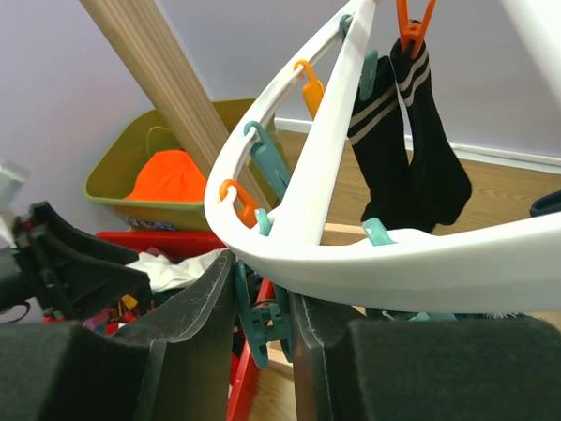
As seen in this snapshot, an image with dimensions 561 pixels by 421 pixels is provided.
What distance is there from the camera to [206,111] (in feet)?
1.087

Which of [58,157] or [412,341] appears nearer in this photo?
[412,341]

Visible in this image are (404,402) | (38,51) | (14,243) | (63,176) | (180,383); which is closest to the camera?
(404,402)

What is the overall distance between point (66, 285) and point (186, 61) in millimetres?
236

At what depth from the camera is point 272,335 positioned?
0.138 m

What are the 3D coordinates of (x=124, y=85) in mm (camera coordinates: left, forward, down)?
(352, 822, -281)

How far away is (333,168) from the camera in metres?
0.141

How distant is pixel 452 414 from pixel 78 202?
2.959 feet

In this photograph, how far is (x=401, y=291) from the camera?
0.293 feet

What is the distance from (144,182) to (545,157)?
30.18 inches

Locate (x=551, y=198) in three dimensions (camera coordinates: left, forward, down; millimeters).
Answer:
(-300, 406, -14)

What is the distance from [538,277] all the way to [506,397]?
2.25 inches

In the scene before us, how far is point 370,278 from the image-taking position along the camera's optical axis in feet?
0.299

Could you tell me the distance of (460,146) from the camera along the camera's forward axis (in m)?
0.700

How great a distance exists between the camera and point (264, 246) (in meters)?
0.113

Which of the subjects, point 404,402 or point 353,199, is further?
point 353,199

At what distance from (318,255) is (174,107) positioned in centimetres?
24.7

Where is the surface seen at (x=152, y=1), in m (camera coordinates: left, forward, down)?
(0.092, 0.262, -0.151)

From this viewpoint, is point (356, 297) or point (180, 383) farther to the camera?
point (356, 297)

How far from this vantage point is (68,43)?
0.711 m

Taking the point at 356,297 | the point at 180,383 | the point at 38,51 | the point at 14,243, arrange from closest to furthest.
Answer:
the point at 180,383 < the point at 356,297 < the point at 14,243 < the point at 38,51

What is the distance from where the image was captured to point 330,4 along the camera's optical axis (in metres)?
0.630

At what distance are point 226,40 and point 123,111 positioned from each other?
0.286 m
